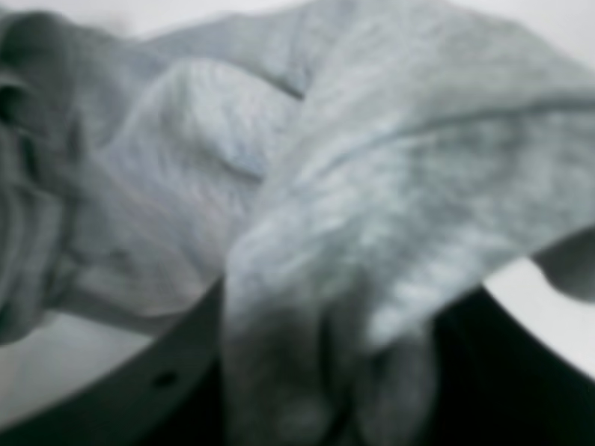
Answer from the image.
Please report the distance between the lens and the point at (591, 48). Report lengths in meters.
0.194 meters.
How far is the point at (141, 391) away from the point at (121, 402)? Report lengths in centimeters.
0.3 centimeters.
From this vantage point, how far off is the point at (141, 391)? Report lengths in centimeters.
5.9 centimeters.
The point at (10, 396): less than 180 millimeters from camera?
Nope.
